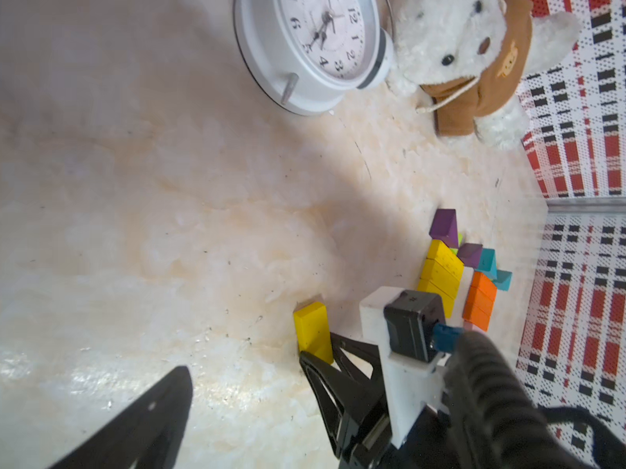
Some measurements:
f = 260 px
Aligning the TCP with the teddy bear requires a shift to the right.
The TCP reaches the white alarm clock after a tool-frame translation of 0.2 cm left, 11.4 cm up and 17.4 cm forward.
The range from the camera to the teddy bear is 26.2 cm.
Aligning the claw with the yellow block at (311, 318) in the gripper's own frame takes 0.7 cm left and 9.7 cm down.
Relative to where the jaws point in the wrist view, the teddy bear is 12.4 cm up.
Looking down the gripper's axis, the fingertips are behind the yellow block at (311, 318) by 13.0 cm.
